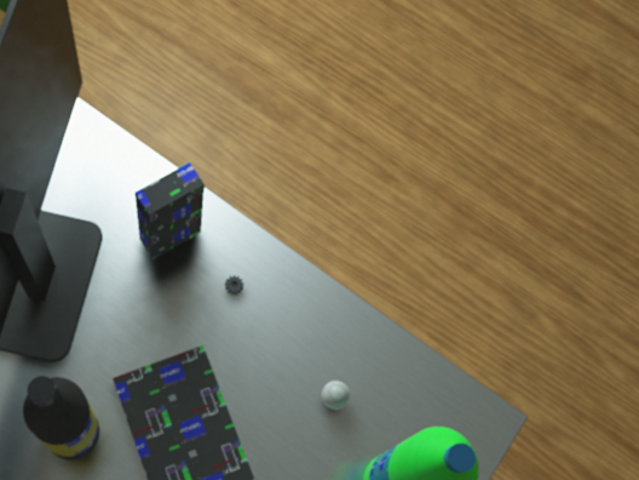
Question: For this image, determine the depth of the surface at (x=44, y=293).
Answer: Approximately 4.0 ft

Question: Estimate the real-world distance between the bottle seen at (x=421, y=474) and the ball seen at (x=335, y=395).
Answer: Approximately 0.8 ft

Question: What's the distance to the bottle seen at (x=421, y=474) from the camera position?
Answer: Approximately 3.3 ft

